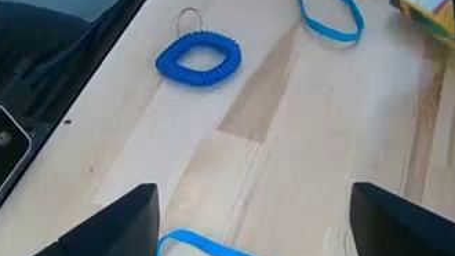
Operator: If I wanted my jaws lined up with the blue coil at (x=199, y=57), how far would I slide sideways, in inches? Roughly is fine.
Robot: left 1 inch
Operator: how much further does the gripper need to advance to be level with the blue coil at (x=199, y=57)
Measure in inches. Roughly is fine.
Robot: 9 inches
